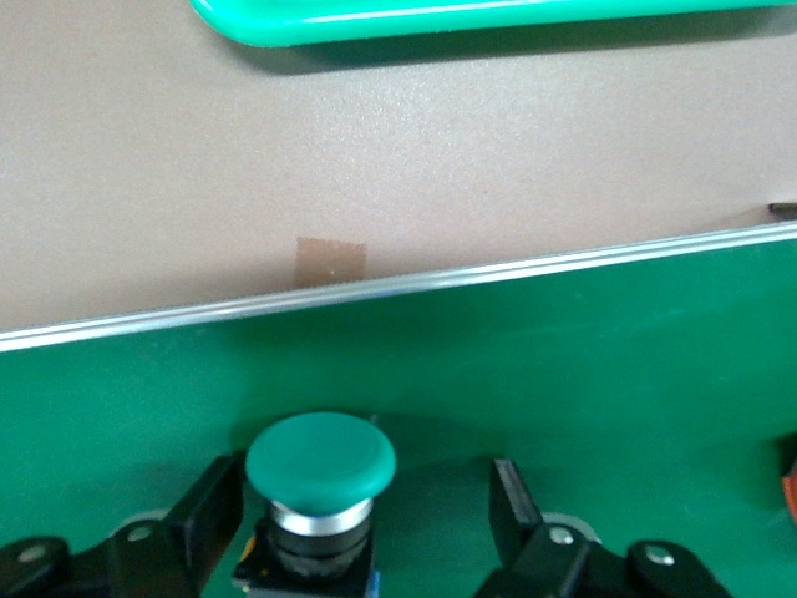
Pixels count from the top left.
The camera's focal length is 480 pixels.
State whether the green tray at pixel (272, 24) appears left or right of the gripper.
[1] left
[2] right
[1] left
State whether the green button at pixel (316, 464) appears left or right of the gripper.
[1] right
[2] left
[2] left
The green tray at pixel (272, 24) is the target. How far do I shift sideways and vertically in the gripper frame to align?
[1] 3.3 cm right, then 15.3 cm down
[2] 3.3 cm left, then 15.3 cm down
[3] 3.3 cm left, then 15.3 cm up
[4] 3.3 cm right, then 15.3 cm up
[3] 3.3 cm left, then 15.3 cm up
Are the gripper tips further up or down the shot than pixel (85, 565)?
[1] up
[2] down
[1] up
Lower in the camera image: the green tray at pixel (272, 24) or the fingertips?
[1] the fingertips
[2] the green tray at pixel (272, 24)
[1] the fingertips
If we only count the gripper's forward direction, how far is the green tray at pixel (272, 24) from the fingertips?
1.8 cm
